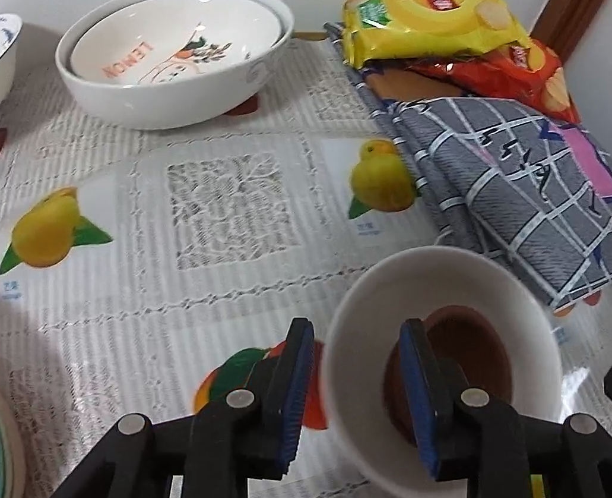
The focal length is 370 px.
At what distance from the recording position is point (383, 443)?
133mm

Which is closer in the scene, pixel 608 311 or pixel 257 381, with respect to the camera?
pixel 257 381

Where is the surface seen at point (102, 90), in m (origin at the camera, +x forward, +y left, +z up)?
(0.186, 0.129, 0.095)

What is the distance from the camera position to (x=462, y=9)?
26.9cm

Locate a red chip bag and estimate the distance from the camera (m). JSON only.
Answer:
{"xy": [534, 74], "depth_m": 0.302}

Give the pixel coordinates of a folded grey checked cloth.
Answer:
(528, 193)

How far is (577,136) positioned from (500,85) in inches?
3.93

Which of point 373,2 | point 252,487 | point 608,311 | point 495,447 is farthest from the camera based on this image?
point 373,2

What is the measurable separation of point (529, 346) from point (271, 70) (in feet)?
0.81

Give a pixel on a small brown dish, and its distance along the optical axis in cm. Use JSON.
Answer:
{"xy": [475, 347], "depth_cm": 16.1}

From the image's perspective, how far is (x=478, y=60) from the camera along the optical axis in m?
0.31

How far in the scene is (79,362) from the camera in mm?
170

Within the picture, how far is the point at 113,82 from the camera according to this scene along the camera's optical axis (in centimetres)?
26.2

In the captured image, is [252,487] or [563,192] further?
[563,192]

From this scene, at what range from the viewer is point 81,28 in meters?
0.23

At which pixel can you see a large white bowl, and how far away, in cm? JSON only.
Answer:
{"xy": [172, 98], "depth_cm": 20.8}

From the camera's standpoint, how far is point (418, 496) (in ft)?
0.37

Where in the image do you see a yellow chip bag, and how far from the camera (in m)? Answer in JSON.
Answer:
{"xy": [433, 21], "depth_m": 0.278}

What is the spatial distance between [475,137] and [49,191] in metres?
0.33

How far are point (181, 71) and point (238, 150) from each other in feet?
0.37

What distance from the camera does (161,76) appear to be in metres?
0.28

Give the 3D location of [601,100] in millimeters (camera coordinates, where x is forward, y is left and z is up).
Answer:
(384, -440, 227)
